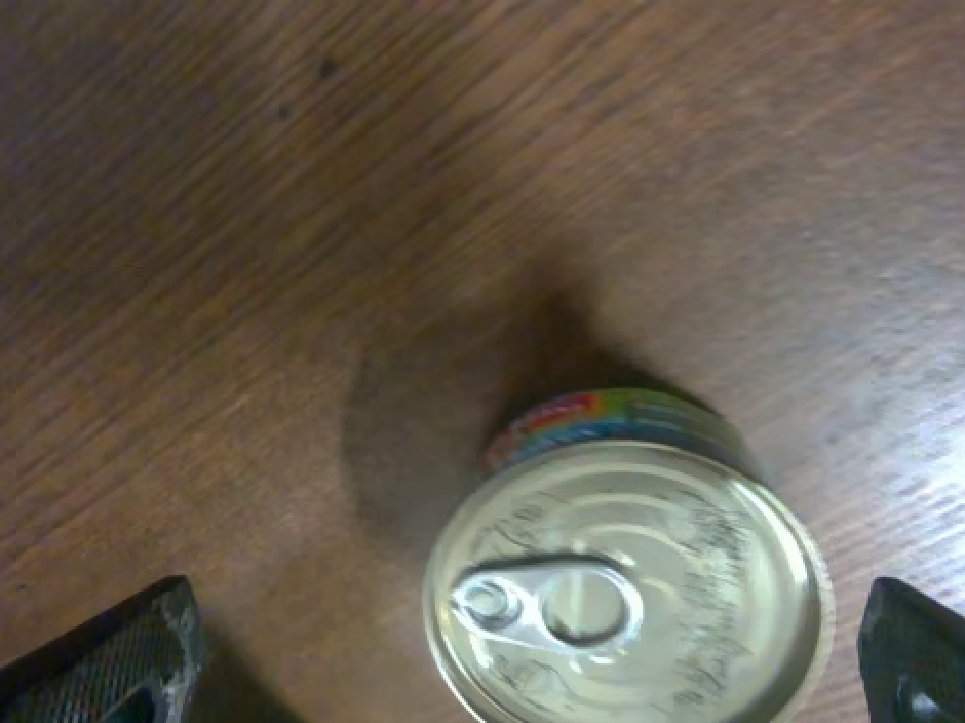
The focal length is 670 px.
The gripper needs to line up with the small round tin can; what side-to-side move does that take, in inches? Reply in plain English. Laterally, the small round tin can lies away from the gripper tips by 0.7in right.
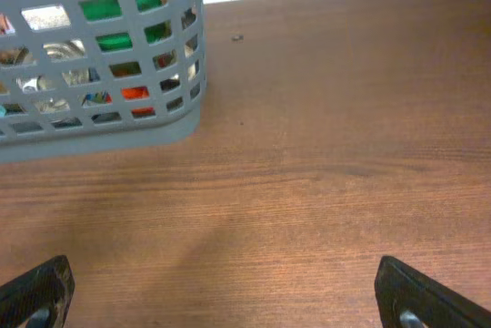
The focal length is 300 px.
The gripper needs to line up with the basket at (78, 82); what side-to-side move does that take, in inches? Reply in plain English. Laterally, the basket lies away from the gripper tips by 4.8in left.
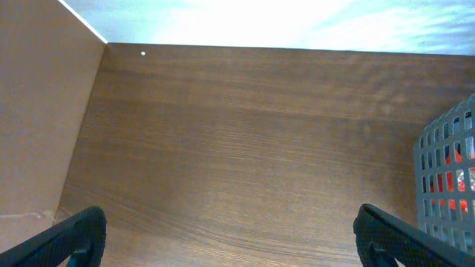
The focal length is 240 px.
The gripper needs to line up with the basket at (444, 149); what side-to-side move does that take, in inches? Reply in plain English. Laterally, the basket lies away from the gripper tips by 11.8in right.
